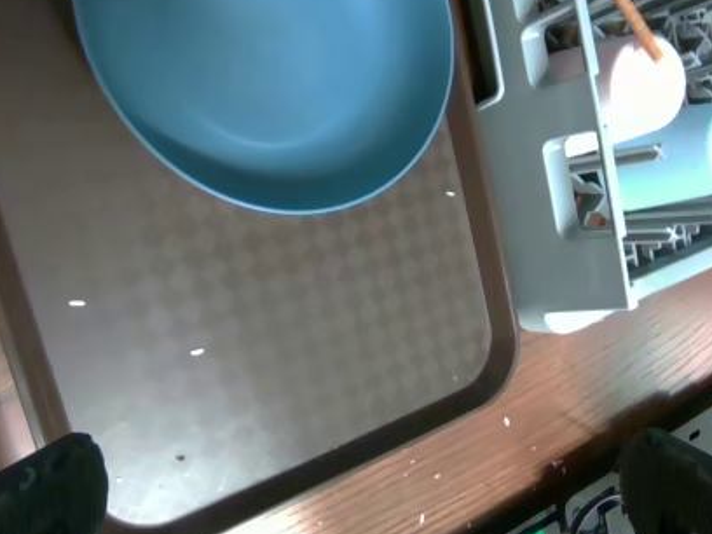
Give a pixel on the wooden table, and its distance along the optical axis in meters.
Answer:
(564,417), 0.448 meters

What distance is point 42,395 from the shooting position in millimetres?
281

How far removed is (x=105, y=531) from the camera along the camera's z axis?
29.4 cm

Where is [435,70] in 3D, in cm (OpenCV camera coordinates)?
(4.7, -11.6, 33.4)

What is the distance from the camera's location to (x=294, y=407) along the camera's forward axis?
34.3 cm

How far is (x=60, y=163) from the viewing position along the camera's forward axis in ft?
0.928

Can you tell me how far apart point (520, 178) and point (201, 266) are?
0.696ft

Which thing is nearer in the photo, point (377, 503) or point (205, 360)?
point (205, 360)

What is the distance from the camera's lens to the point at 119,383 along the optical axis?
29.8cm

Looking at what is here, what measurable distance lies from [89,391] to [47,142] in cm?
12.8

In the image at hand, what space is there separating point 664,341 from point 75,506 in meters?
0.522

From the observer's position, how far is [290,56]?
0.333m

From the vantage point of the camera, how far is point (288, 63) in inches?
13.10

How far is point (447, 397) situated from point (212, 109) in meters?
0.242

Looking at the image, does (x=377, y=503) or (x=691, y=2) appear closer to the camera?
(x=377, y=503)

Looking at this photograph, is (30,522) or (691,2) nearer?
(30,522)

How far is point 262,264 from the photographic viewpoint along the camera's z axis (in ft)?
1.088

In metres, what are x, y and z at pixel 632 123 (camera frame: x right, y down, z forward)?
(0.164, -0.086, 0.334)
